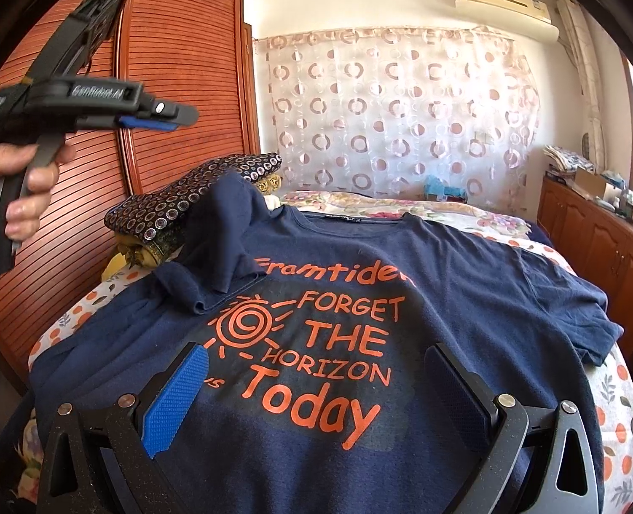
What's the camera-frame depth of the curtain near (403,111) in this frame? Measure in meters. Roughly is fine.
1.69 meters
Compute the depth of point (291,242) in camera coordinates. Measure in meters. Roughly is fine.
0.29 meters
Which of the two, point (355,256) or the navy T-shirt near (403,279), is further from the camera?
point (355,256)
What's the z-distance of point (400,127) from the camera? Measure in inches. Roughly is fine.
69 inches
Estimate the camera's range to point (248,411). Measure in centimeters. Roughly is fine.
12 centimeters
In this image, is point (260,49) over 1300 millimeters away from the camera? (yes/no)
yes
